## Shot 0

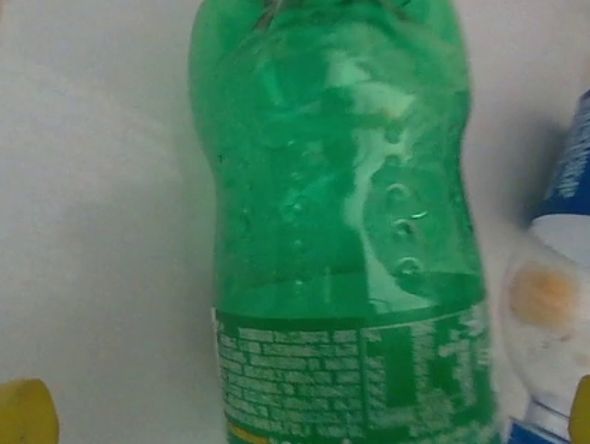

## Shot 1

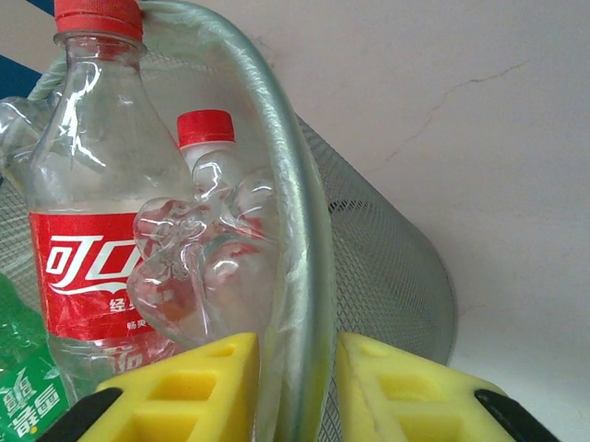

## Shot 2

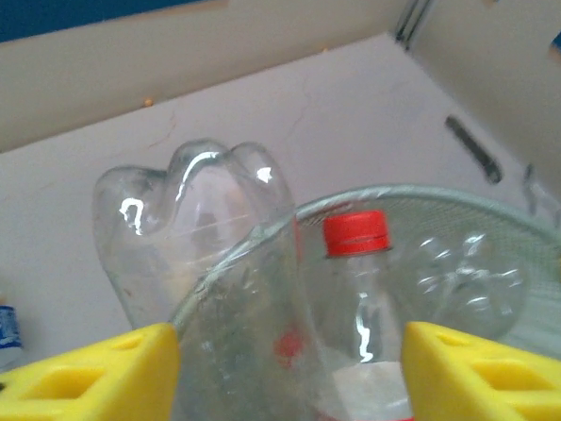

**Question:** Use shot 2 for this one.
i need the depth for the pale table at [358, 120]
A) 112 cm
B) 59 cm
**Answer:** B) 59 cm

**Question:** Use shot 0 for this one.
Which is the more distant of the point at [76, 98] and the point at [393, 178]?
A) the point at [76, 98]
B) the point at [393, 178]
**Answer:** A) the point at [76, 98]

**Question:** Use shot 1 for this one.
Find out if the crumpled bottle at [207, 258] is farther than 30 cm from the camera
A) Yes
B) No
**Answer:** B) No

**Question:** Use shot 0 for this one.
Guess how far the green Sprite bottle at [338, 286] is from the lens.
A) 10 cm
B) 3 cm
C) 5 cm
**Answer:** A) 10 cm

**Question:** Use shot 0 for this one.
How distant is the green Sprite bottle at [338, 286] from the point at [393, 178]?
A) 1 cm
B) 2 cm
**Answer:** B) 2 cm

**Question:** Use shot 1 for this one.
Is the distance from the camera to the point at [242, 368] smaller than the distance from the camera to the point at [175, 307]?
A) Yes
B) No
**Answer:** A) Yes

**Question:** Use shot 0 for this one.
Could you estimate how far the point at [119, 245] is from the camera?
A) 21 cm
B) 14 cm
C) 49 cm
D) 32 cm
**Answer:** B) 14 cm

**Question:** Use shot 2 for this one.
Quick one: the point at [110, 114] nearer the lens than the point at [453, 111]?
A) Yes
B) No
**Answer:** A) Yes

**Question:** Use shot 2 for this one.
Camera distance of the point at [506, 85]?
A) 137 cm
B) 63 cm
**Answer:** B) 63 cm

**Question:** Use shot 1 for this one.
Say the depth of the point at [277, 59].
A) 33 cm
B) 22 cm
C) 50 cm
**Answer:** C) 50 cm

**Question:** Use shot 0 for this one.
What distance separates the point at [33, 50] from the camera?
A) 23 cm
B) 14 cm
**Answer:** B) 14 cm

